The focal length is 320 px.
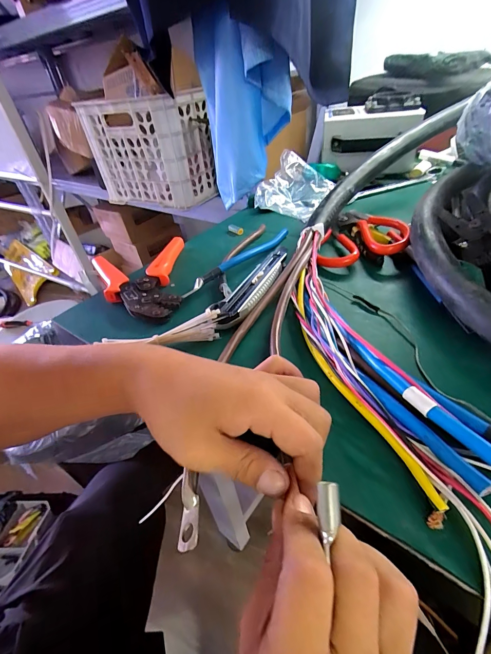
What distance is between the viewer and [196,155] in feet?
2.90

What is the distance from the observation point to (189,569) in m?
0.87

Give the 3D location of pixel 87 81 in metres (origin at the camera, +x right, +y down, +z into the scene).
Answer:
(-0.848, -1.313, 1.732)

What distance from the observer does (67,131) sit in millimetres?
952

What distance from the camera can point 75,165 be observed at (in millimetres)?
1326

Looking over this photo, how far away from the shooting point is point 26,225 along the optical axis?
7.285 feet

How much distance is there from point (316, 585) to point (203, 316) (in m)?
0.23

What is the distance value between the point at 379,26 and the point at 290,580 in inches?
68.49

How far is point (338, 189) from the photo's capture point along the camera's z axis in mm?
467

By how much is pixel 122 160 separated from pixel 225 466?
3.223 ft

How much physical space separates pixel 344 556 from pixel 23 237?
275.6cm

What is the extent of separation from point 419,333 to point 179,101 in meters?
0.78

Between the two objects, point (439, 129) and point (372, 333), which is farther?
point (439, 129)

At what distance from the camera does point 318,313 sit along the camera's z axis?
12.03 inches

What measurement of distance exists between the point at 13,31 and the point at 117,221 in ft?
2.19

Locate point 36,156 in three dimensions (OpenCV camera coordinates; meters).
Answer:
(-0.725, -0.591, 1.120)

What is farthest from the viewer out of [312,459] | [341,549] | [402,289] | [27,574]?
[27,574]

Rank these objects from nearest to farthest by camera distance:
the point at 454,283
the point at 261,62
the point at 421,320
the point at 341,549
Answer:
the point at 341,549 < the point at 454,283 < the point at 421,320 < the point at 261,62

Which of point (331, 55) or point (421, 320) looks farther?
point (331, 55)

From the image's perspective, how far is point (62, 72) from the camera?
1.71 meters

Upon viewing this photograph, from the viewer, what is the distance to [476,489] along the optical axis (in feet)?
0.59

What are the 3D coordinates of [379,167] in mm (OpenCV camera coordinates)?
(209, -249, 503)

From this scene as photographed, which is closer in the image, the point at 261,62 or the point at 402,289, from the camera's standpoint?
the point at 402,289
